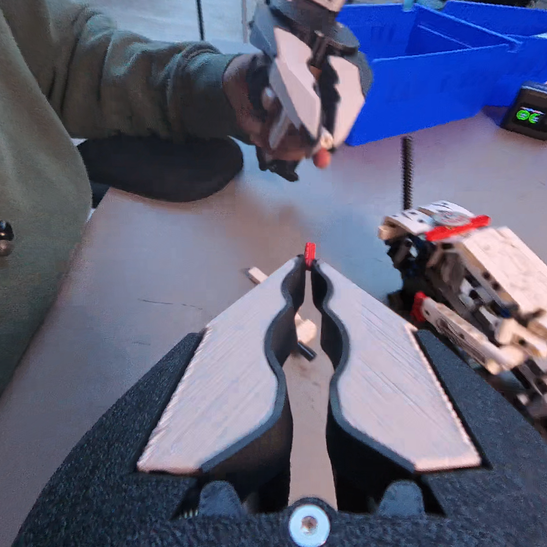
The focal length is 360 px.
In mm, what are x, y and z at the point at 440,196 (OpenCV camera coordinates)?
(194, -87, 395)

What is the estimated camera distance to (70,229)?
313 mm

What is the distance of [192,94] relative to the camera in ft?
1.173

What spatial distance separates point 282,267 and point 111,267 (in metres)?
0.224

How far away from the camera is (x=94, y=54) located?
370mm

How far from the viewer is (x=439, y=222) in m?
0.227

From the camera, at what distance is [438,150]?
0.470 m

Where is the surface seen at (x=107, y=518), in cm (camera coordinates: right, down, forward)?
(-2.6, 3.9, 5.7)

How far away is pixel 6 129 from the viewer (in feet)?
0.926

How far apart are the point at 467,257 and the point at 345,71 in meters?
0.153

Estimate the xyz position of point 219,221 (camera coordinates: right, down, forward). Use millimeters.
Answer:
(-48, -48, 352)

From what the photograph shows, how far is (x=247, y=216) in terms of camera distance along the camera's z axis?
35.9 cm

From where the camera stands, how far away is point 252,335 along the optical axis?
94 millimetres

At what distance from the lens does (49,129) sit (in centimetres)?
31.8

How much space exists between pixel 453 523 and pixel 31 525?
6.8 cm
